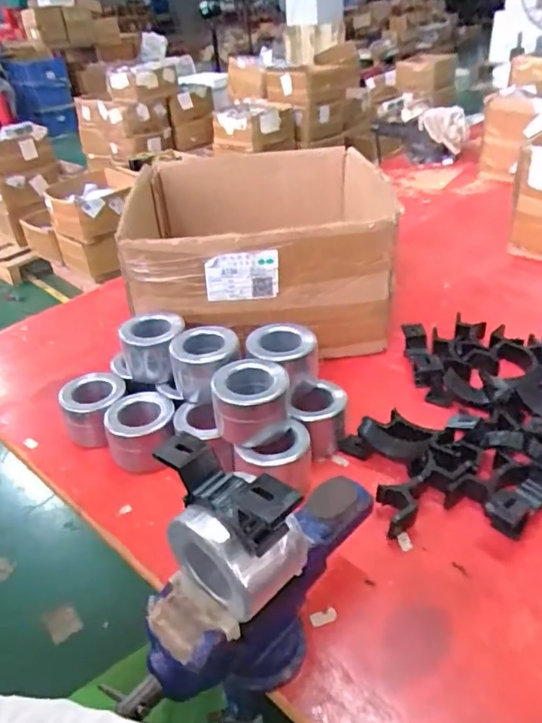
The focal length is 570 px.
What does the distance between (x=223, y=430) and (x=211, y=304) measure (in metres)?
0.17

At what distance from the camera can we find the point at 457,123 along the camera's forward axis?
1.39 meters

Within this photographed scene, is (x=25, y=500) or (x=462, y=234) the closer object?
(x=462, y=234)

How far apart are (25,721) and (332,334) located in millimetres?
515

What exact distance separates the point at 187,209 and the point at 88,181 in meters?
1.63

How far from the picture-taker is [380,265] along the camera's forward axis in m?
0.65

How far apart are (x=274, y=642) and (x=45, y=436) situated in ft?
1.23

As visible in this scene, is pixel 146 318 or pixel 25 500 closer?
pixel 146 318

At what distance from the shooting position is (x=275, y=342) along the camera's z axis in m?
0.58

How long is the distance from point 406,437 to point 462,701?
0.788 ft

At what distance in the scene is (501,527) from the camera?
0.48m

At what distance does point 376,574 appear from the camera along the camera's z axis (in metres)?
0.46

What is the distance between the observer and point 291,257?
63.9 cm

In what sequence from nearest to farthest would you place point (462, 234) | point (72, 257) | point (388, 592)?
point (388, 592), point (462, 234), point (72, 257)

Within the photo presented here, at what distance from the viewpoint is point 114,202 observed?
2.19 metres

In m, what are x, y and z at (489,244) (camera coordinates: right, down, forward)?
(0.377, -0.202, 0.989)

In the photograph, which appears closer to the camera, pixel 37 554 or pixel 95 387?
pixel 95 387

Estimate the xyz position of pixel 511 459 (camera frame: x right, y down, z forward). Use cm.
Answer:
(22.4, 9.1, 53.5)

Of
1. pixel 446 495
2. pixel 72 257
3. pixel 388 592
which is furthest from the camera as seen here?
pixel 72 257

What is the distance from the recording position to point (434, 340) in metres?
0.72

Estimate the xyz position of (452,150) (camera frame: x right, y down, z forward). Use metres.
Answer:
(0.451, -0.524, 1.418)

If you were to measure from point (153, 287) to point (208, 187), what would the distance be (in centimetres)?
39.2

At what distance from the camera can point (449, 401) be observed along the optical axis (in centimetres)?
63.7
